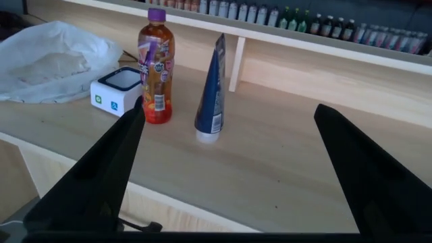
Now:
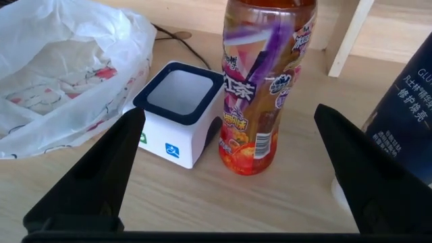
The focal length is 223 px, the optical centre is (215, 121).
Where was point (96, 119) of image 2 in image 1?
[75, 91]
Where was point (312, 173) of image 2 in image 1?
[191, 127]
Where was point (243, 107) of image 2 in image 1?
[146, 79]
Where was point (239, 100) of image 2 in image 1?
[144, 75]
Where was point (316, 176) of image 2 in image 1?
[192, 128]
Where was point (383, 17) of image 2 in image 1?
[259, 60]
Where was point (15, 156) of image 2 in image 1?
[23, 101]
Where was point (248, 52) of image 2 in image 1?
[143, 51]
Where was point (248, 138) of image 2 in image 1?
[151, 97]
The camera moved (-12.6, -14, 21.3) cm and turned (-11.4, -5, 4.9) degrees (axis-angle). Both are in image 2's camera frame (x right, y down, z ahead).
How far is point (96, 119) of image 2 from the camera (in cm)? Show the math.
Match in image 1: (75, 91)
Lens distortion: small
Corrected for the turn = (75, 91) rotated by (11.4, 5, -4.9) degrees = (92, 58)
Disparity in y = 58 - 119 = -61 px
Pixels from centre = 58 - 121 = -63 px
Depth = (focal length · move down - pixels from centre · move ahead) / disparity = (223 · (-14) - (-63) · 21.3) / (-61) = (-3122 - (-1341.9)) / (-61) = -1780.1 / (-61) = 29.2 cm
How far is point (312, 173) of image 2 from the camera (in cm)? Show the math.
Match in image 1: (191, 127)
Lens distortion: small
Corrected for the turn = (191, 127) rotated by (11.4, 5, -4.9) degrees = (209, 84)
Disparity in x = 209 - 312 = -103 px
Pixels from centre = 209 - 215 = -6 px
Depth = (focal length · move right - pixels from centre · move ahead) / disparity = (223 · (-12.6) - (-6) · 21.3) / (-103) = (-2809.8 - (-127.8)) / (-103) = -2682 / (-103) = 26.0 cm
